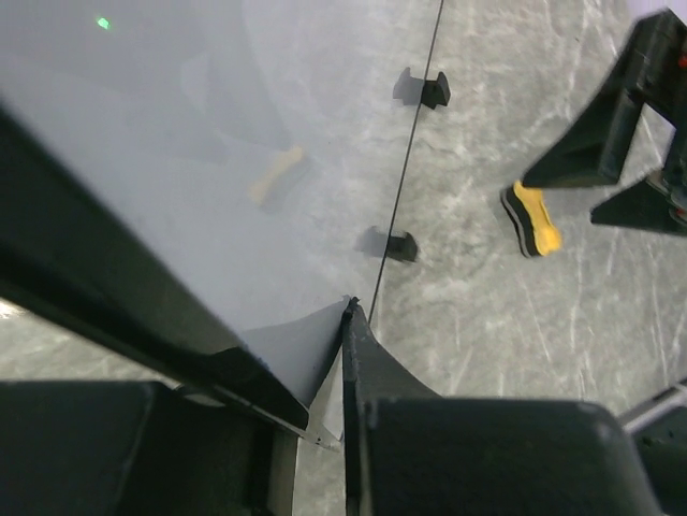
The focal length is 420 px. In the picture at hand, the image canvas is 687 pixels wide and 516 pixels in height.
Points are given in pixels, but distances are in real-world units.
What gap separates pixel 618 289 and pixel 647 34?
0.297 meters

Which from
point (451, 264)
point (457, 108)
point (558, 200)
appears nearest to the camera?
point (451, 264)

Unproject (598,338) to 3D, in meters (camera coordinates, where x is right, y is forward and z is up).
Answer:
(0.265, 0.430, -0.080)

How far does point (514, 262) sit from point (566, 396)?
0.451 feet

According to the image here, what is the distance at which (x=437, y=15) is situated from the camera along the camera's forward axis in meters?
0.408

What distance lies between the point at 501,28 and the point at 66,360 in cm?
49.7

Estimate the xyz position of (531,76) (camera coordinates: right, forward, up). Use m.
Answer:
(0.207, 0.453, 0.200)

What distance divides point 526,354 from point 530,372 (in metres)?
0.017

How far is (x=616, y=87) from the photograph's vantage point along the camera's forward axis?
0.828 ft

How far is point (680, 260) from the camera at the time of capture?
509 millimetres

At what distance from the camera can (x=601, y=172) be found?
9.75 inches

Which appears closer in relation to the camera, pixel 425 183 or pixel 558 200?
pixel 425 183

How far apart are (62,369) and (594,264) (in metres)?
0.482

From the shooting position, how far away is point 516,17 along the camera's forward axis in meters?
0.459

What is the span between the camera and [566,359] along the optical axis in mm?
407

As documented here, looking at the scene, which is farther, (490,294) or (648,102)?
(490,294)

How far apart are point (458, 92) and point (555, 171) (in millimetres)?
159

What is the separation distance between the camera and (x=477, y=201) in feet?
1.288

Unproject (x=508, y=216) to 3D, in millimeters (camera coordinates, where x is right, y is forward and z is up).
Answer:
(161, 406, 43)

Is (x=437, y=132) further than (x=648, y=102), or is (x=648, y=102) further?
(x=437, y=132)

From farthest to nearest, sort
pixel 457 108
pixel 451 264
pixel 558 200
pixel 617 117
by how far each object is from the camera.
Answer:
pixel 558 200
pixel 457 108
pixel 451 264
pixel 617 117

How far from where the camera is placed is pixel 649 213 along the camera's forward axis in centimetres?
32.2

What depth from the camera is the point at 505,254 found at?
39.6 centimetres
